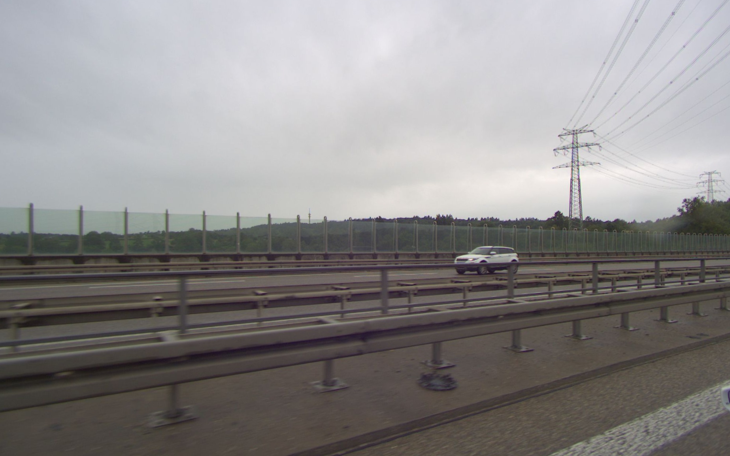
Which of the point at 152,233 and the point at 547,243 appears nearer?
the point at 152,233

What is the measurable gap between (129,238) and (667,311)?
23272mm

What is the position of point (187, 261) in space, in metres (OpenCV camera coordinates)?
(-9.85, 1.80, 21.44)

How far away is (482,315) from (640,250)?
187 feet

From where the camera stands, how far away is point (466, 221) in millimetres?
34394

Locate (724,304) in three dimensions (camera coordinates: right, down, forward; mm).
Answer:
(8291, 1687, 9002)

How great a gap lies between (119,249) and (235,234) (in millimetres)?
6151

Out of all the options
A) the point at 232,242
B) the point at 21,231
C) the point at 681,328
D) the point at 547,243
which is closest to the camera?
the point at 681,328

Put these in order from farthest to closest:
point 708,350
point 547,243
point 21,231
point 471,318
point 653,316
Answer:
1. point 547,243
2. point 21,231
3. point 653,316
4. point 708,350
5. point 471,318

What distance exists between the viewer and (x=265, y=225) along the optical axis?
25.2m

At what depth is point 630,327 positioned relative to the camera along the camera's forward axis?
633cm

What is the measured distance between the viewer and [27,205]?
19014 millimetres

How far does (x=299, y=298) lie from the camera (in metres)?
5.83

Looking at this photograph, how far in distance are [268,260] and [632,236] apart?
154ft

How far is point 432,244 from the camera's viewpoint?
106 ft

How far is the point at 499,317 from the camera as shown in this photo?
4.50 m

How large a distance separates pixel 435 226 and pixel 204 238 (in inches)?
719

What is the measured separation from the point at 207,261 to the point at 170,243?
245cm

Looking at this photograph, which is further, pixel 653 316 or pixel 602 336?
pixel 653 316

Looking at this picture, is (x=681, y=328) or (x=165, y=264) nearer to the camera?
(x=681, y=328)

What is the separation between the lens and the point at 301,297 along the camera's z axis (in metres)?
5.70

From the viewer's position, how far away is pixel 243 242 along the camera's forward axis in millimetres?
24168

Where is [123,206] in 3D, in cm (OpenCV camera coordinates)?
(-1314, -113, 2112)
